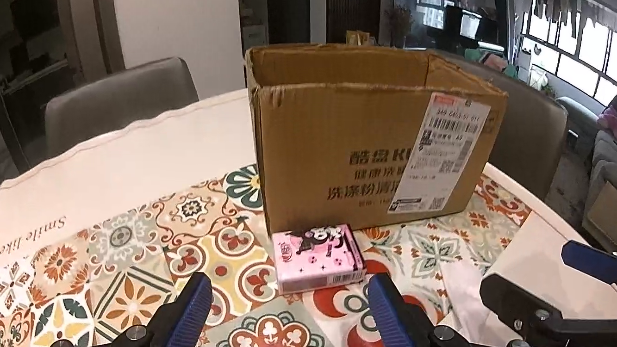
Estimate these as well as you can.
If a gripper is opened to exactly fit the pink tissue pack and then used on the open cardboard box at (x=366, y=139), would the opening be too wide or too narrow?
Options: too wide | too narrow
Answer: too narrow
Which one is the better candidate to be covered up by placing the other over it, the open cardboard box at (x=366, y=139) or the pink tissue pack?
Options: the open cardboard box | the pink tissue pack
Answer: the pink tissue pack
